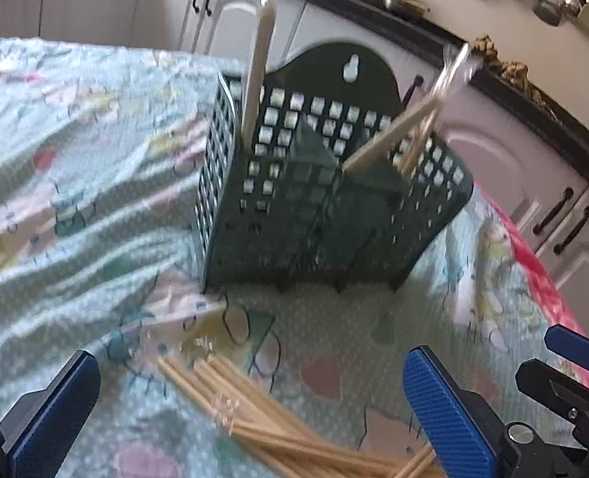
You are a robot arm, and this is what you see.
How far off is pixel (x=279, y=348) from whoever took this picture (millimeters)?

228

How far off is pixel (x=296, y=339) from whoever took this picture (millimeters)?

236

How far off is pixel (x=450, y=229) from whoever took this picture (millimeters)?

426

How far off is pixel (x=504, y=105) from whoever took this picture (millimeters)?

623

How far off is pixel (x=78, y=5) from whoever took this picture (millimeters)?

1027

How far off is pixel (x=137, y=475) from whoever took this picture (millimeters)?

142

